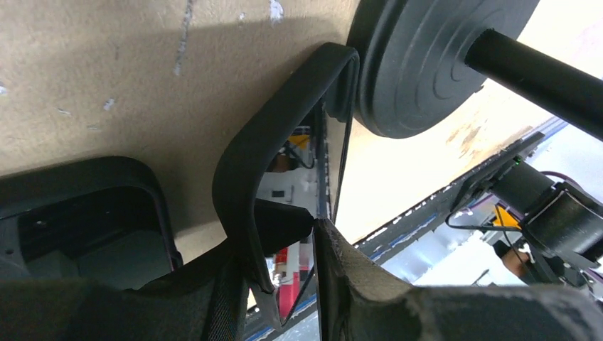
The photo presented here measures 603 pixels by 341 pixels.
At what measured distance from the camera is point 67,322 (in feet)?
0.098

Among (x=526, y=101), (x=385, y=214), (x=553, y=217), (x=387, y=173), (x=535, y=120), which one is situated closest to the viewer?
(x=387, y=173)

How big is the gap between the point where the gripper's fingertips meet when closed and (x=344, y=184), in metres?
0.061

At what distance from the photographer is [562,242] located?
377 mm

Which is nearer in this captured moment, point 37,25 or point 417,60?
point 37,25

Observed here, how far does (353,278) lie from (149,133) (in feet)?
0.242

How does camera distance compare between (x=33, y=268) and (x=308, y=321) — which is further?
(x=308, y=321)

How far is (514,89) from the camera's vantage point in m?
0.123

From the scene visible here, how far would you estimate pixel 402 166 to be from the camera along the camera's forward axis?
9.30 inches

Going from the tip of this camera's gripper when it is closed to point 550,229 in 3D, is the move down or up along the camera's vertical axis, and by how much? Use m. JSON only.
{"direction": "down", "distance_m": 0.046}

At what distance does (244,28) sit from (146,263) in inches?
3.58

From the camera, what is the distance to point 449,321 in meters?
0.037

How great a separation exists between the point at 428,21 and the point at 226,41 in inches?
2.77

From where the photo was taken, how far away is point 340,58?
0.101 metres

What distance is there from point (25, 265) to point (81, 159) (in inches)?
1.29

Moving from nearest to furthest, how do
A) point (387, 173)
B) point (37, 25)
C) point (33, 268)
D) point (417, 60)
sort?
point (37, 25) → point (33, 268) → point (417, 60) → point (387, 173)

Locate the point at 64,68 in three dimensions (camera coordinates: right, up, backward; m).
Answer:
(-0.055, 0.024, -0.069)

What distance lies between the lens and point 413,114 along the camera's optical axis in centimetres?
14.2

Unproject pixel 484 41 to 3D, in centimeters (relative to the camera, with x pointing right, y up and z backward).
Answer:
(7.4, 5.5, -12.5)

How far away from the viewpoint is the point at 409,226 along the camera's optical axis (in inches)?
14.68

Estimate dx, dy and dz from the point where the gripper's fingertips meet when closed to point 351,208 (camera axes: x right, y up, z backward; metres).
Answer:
(0.042, -0.002, -0.085)

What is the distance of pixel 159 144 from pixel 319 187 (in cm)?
6.7

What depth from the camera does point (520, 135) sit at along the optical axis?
16.85 inches

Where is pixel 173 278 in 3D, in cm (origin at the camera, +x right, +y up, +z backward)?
(-3.4, -2.7, -7.7)

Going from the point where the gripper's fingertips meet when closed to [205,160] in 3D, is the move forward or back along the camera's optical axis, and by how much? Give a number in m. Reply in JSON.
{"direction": "back", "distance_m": 0.035}

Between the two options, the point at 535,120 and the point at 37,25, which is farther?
the point at 535,120

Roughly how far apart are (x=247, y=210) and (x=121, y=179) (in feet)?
0.121
